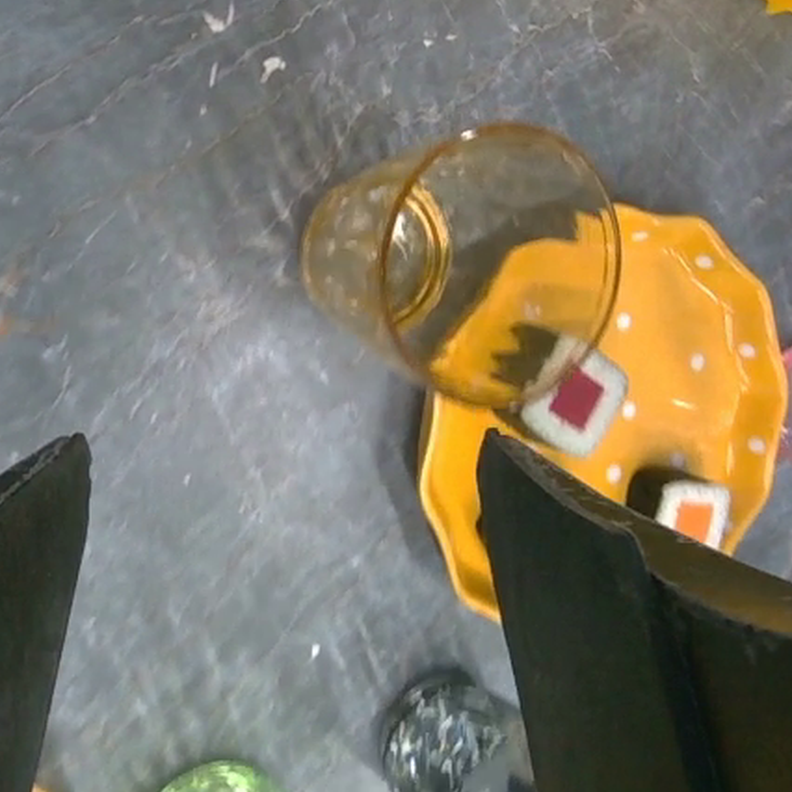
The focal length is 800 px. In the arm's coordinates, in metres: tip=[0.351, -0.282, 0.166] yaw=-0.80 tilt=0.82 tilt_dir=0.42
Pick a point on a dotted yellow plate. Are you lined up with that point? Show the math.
Dotted yellow plate: at (690, 341)
Where the gripper would land if lowered straight down: (143, 358)
Gap right in the image ≈ 0.251 m
Gap up in the image ≈ -0.003 m
Image right, in the arm's axes = (cos(yaw), sin(yaw)) = (cos(-0.80), sin(-0.80)) = (0.697, -0.717)
Image up, in the arm's axes = (-sin(yaw), cos(yaw)) = (0.717, 0.697)
Move = gap right × image right + gap up × image up = 0.251 × (0.697, -0.717) + (-0.003) × (0.717, 0.697) = (0.173, -0.182) m
Goal = tip + move = (0.351, -0.282) + (0.173, -0.182) = (0.524, -0.464) m
Length of the move = √(0.173² + (-0.182)²) = 0.251 m
Lined up (within 0.02 m)? 0.251 ≥ 0.02, so no
